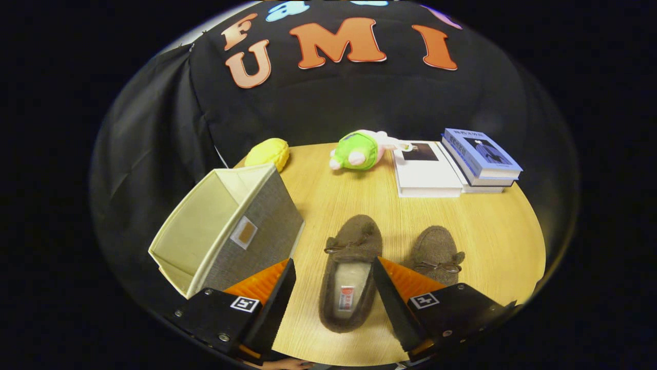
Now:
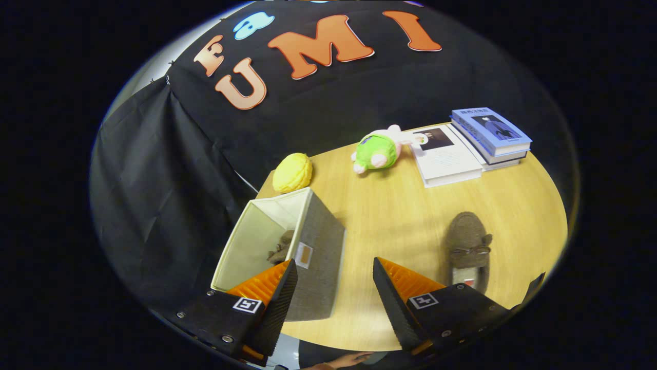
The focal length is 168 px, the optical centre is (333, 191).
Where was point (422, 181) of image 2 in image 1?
[397, 189]
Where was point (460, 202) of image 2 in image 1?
[433, 217]
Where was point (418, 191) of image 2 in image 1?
[390, 199]
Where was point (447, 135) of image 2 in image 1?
[433, 151]
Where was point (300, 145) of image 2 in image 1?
[284, 134]
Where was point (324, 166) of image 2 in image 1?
[301, 158]
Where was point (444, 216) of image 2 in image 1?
[414, 227]
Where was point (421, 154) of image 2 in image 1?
[402, 163]
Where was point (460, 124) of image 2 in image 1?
[450, 143]
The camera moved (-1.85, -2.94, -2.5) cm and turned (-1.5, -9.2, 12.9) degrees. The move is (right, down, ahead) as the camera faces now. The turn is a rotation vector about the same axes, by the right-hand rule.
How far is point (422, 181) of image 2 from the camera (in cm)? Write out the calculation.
Match in image 1: (397, 189)
Lens distortion: too large to triangulate
Depth ~ 39.0 cm
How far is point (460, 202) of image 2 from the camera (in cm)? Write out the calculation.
Match in image 1: (433, 217)
Lens distortion: too large to triangulate
Depth ~ 29.8 cm
